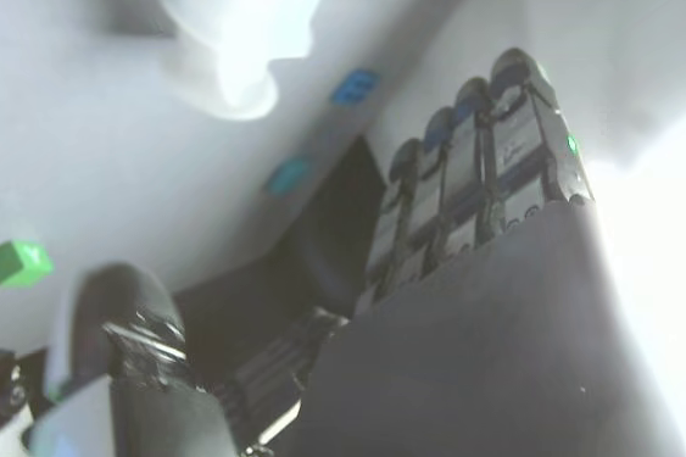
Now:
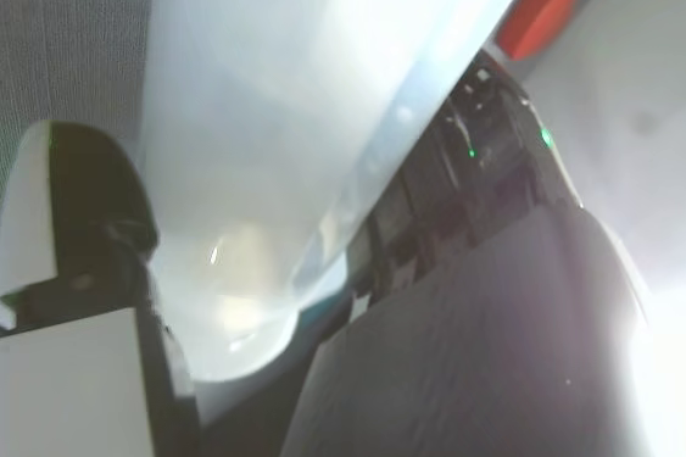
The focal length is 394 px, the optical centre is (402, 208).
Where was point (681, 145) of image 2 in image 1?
[579, 31]
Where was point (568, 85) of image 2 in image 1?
out of view
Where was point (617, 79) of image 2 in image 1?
out of view
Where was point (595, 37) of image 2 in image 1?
out of view
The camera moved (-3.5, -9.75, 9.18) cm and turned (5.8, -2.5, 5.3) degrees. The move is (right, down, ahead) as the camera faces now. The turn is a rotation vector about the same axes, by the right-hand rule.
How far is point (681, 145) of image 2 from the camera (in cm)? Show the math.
In image 1: (579, 31)
Lens distortion: small
With the camera's turn undone = (579, 31) rotated by (-5.8, 2.5, -5.3) degrees = (577, 58)
Parallax in x = 577 - 681 = -104 px
Pixels from centre = 577 - 402 = 175 px
Depth = (focal length * move right - pixels from centre * move ahead) / parallax = (394 * (-3.5) - 175 * 9.18) / (-104) = (-1379 - 1606.5) / (-104) = -2985.5 / (-104) = 28.7 cm
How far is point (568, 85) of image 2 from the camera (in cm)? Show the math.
In image 1: out of view, so can't triangulate
Estimated depth: about 32.4 cm
